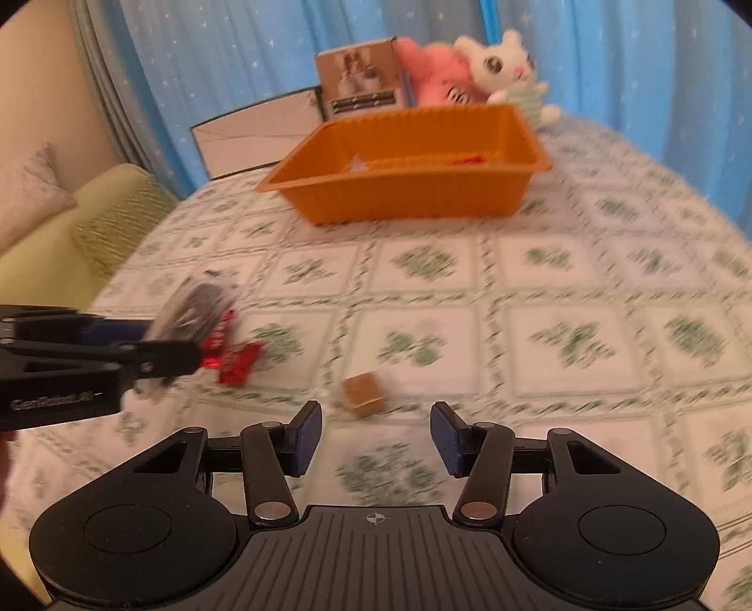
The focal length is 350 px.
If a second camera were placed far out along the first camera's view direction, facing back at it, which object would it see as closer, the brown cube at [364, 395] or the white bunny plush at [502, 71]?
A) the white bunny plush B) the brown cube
A
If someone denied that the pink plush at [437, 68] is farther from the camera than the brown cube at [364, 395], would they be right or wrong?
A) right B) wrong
B
